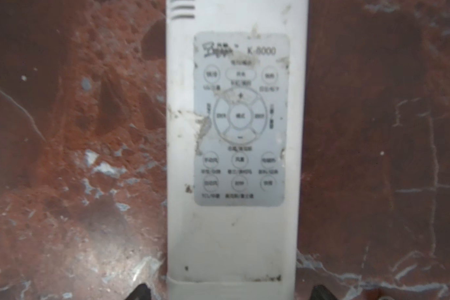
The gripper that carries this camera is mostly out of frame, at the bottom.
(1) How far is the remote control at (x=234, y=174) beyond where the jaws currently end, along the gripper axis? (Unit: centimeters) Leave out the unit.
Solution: 1.4
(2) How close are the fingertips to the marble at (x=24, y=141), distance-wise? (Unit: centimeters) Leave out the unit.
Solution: 11.0
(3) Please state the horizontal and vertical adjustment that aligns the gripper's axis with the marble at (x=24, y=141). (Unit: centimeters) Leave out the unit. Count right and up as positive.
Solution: [-9.1, 5.3]
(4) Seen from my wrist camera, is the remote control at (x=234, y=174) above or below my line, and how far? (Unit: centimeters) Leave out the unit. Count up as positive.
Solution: 4.7
